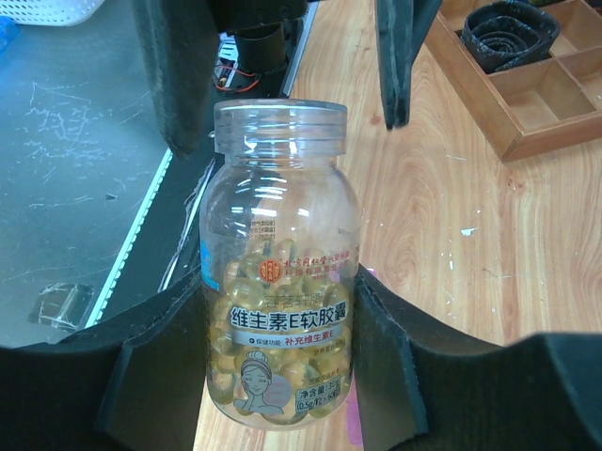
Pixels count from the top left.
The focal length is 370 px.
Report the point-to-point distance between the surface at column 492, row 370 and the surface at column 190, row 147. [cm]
9.1
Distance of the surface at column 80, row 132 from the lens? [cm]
47.4
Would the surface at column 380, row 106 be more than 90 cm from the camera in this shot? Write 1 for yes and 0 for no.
0
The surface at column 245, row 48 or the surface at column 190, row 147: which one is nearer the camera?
surface at column 190, row 147
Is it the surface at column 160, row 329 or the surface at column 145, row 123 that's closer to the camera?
surface at column 160, row 329
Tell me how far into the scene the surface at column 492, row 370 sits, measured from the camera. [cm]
4.3
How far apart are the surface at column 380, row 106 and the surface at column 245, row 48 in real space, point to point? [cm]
18.3
